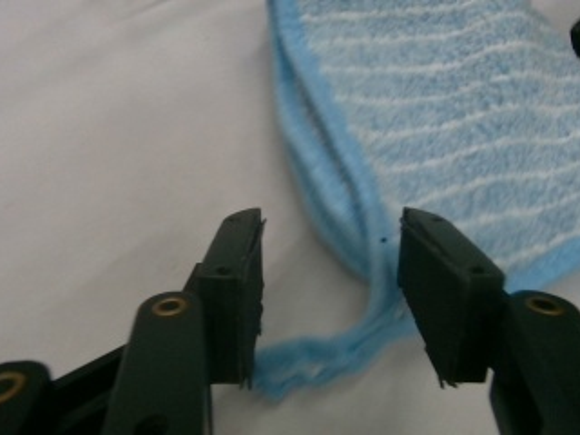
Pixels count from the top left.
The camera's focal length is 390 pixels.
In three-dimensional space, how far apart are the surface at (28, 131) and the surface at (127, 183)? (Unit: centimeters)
roughly 4.5 cm

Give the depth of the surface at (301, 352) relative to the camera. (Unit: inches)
roughly 4.9 in

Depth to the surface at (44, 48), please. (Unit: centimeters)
roughly 16.9 cm

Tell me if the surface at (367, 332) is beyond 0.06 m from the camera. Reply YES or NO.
YES

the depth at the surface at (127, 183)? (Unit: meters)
roughly 0.144 m

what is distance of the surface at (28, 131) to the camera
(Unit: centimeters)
roughly 14.9 cm

